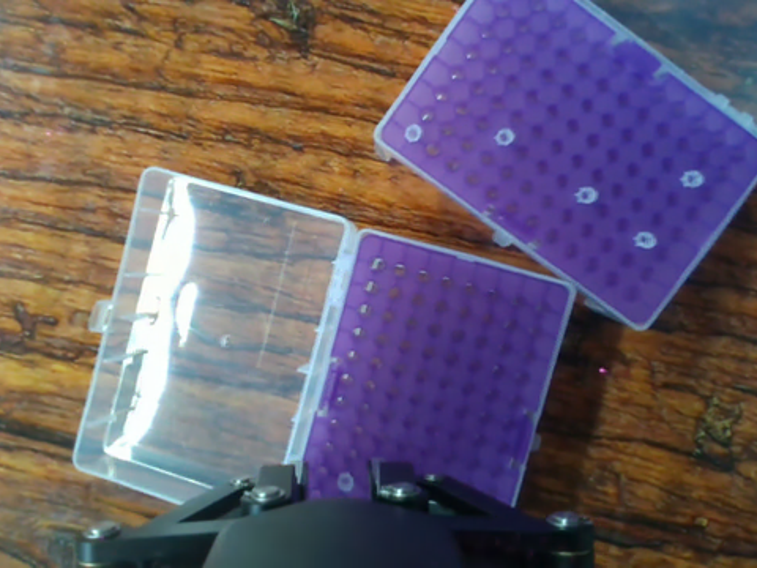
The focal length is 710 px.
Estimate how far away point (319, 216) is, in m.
0.30
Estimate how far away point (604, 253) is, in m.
0.26
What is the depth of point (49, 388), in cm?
30.6
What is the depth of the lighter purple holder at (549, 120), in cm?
25.3
